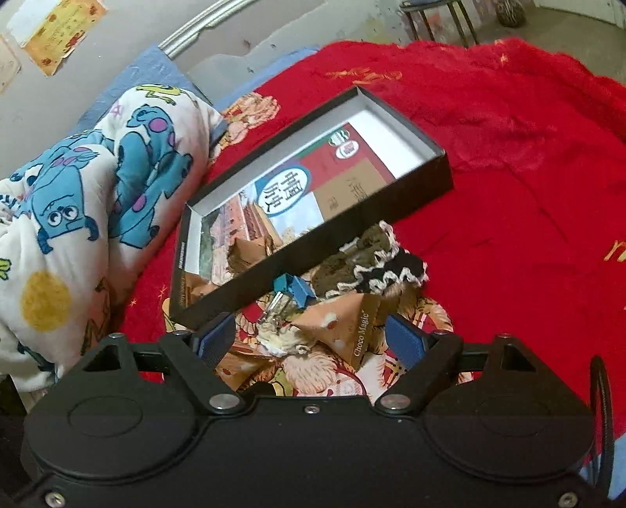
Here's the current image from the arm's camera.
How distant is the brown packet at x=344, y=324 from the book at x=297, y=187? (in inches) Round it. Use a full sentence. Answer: The straight-line distance between the book at x=297, y=187 and the brown packet at x=344, y=324 is 8 inches.
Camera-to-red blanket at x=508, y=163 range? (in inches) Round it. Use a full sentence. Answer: The red blanket at x=508, y=163 lies at roughly 8 inches from the camera.
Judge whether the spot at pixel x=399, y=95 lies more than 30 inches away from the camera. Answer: no
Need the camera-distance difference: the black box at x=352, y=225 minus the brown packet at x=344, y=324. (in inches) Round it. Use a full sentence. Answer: The black box at x=352, y=225 sits deeper in the scene than the brown packet at x=344, y=324, by 2 inches.
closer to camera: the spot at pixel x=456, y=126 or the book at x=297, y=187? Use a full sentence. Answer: Measured from the camera, the closer of the spot at pixel x=456, y=126 and the book at x=297, y=187 is the spot at pixel x=456, y=126.
